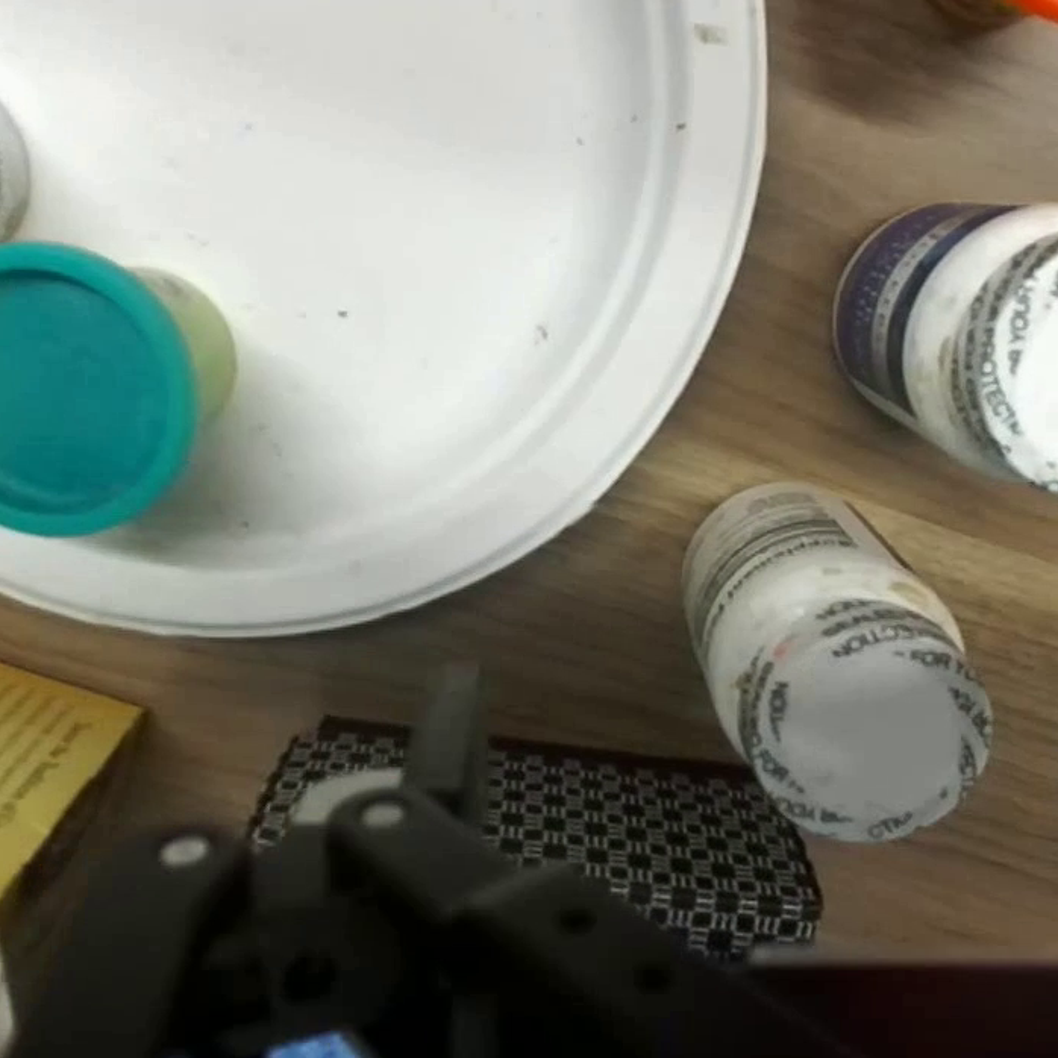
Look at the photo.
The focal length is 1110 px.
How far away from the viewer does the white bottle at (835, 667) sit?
18 centimeters.
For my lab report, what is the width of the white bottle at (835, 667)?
4 centimeters.
